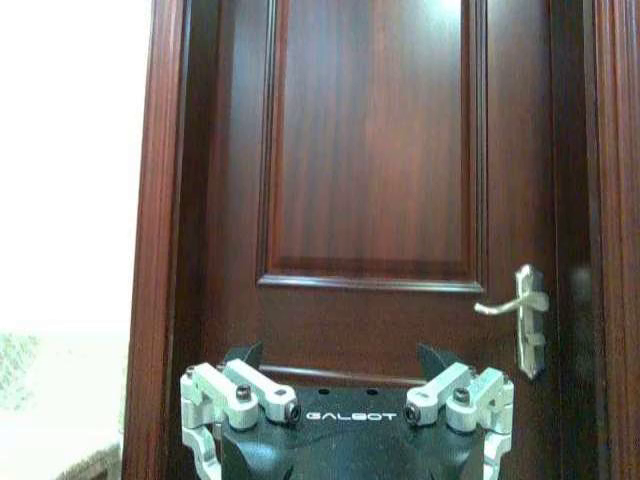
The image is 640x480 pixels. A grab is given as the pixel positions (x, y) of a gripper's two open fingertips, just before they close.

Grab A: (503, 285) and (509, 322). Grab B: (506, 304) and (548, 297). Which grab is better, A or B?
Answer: A

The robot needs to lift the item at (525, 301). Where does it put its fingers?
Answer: [[504, 291], [507, 317]]

